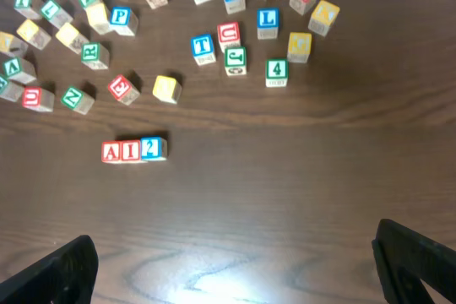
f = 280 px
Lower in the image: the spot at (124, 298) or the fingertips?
the spot at (124, 298)
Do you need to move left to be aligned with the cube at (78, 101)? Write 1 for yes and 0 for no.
1
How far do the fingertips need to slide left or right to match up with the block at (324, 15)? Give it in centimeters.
13.5 cm right
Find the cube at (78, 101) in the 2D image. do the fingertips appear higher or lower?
lower
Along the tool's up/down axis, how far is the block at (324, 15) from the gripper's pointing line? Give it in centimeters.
8.5 cm up
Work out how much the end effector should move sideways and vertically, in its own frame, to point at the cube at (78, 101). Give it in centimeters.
22.8 cm left, 3.3 cm down
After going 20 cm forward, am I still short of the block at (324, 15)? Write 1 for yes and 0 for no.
1
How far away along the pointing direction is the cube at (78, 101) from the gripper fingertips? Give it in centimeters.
approximately 33.6 cm
